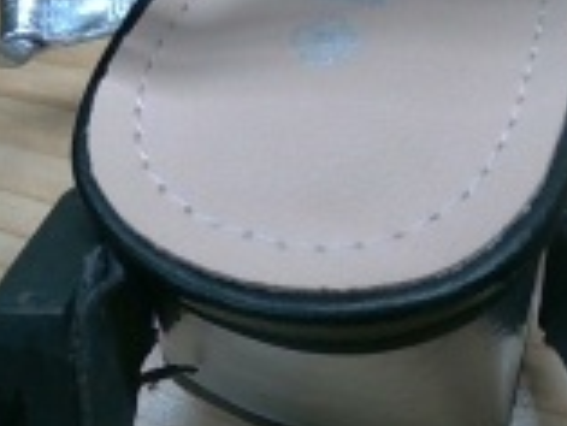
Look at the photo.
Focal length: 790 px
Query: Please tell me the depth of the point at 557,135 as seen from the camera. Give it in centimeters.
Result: From the lens, the point at 557,135 is about 7.2 cm away.
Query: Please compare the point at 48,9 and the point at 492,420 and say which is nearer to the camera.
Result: Looking at the point at 48,9 and the point at 492,420, what sits nearer the lens is the point at 492,420.
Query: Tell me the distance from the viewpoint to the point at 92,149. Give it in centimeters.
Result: The point at 92,149 has a depth from the camera of 8.0 cm.
